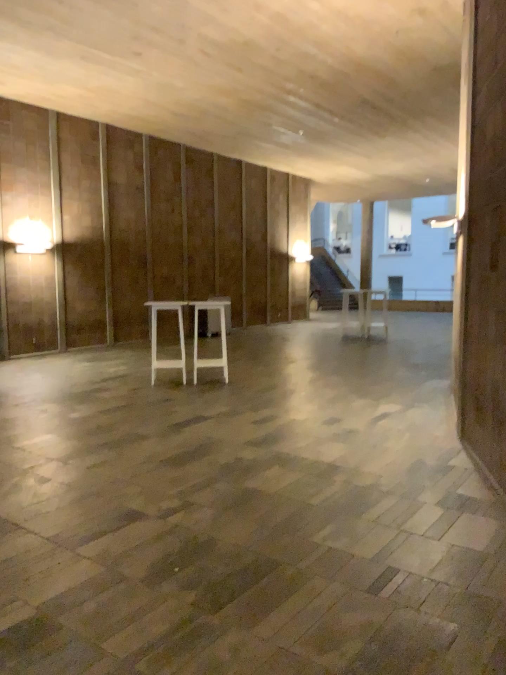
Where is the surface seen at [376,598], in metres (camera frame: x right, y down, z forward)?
(0.59, 1.27, 2.73)

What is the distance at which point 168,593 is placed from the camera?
2.78 m

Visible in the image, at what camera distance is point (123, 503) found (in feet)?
12.6

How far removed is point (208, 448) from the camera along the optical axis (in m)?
4.98

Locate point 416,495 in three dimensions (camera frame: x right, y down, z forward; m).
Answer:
(1.13, 1.11, 3.93)

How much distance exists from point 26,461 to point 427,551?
324 cm

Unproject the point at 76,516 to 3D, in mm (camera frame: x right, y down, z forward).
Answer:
(-1144, 1167, 3639)

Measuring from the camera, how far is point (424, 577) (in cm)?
291

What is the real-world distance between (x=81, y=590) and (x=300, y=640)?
3.68 ft

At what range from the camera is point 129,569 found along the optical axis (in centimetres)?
299

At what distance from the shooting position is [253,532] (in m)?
3.41

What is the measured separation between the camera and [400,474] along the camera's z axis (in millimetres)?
4320

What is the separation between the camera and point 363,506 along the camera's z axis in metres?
3.78

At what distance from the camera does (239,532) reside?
3.41 metres
